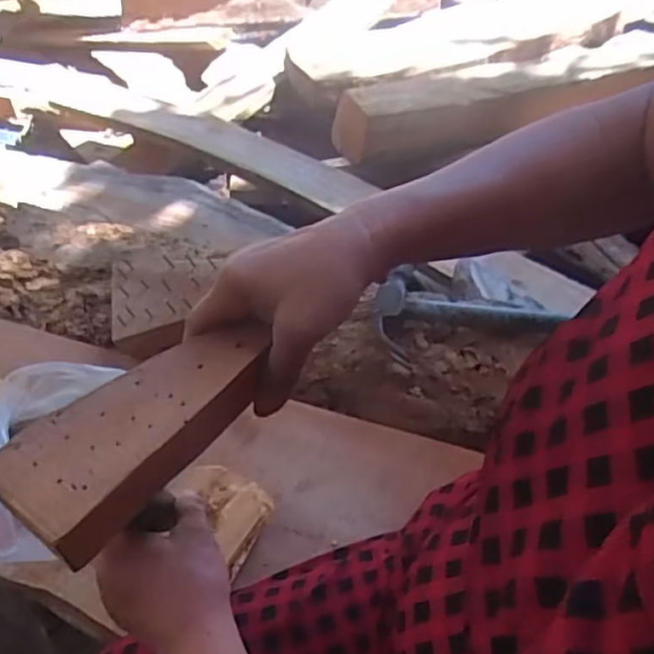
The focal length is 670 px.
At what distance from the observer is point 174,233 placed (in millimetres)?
1009

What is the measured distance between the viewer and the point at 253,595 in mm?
475

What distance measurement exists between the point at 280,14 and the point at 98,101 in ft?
2.616

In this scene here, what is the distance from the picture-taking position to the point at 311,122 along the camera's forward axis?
1.492 meters

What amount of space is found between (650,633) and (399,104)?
1.124 metres

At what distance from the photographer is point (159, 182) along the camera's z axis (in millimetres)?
1093

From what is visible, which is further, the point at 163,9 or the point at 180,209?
the point at 163,9

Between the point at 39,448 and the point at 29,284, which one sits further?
the point at 29,284

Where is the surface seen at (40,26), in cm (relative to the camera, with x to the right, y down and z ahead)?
(-82.9, -85.5, 193.2)

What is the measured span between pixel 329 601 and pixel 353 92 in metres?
0.947

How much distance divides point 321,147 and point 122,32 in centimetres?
79.6

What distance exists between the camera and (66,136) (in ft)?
4.887

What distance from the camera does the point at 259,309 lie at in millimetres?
375

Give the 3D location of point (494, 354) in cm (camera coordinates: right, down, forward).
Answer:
(15.9, 2.9, 66.5)

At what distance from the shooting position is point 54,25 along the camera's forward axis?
6.432 feet

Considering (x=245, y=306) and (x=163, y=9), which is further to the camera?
(x=163, y=9)

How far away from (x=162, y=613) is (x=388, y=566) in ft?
0.520

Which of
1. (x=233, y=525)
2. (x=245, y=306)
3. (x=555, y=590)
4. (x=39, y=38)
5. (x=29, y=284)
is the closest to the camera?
(x=555, y=590)

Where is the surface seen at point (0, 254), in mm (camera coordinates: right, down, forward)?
(-465, -101, 926)

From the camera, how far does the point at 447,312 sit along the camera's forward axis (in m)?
0.685

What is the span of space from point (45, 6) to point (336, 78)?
1.234 m

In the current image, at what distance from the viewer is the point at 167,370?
0.363 meters

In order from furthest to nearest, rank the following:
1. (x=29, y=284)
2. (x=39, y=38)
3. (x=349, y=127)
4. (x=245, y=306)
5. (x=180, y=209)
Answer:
(x=39, y=38) > (x=349, y=127) > (x=180, y=209) > (x=29, y=284) > (x=245, y=306)
